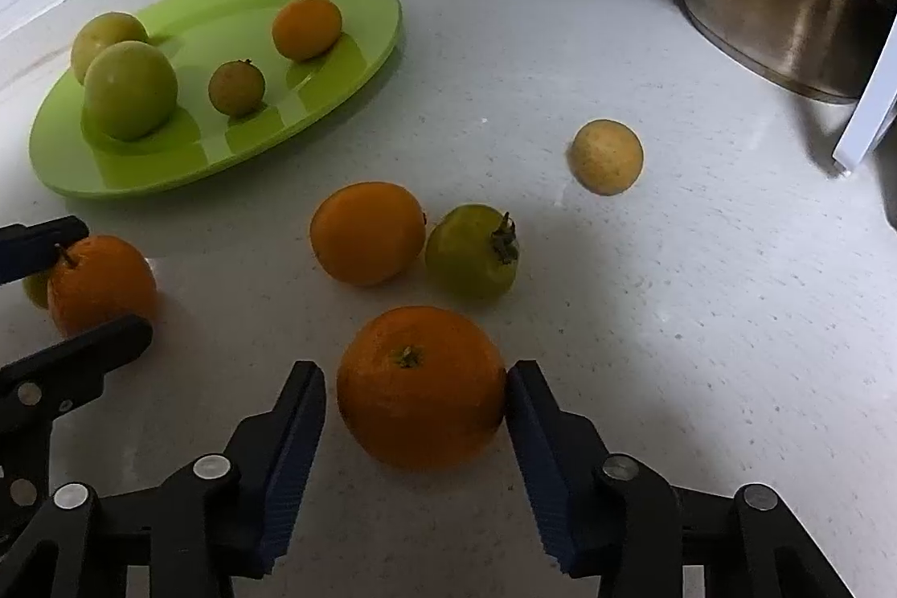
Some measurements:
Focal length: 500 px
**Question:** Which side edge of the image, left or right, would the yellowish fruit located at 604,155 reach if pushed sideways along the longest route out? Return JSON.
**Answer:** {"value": "left"}

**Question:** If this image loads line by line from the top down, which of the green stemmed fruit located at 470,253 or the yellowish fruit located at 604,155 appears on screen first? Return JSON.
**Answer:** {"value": "the yellowish fruit"}

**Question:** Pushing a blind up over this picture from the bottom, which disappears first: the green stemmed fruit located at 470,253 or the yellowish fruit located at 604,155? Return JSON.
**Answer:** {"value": "the green stemmed fruit"}

